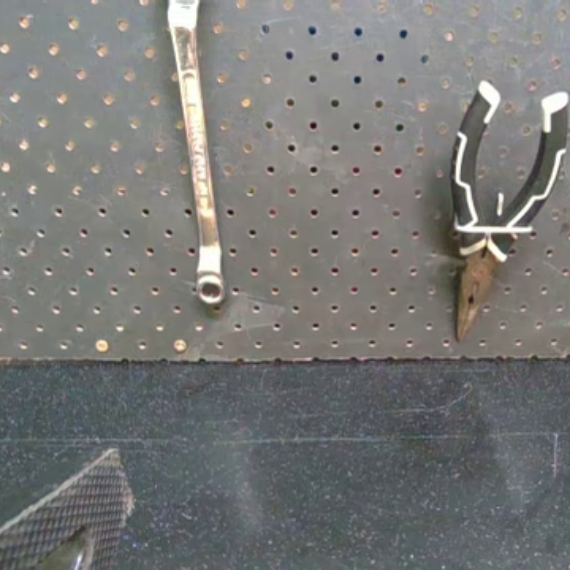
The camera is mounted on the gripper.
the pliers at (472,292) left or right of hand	right
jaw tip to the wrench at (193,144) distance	25.1 centimetres
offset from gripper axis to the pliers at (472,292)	right 5.8 centimetres, then down 7.9 centimetres
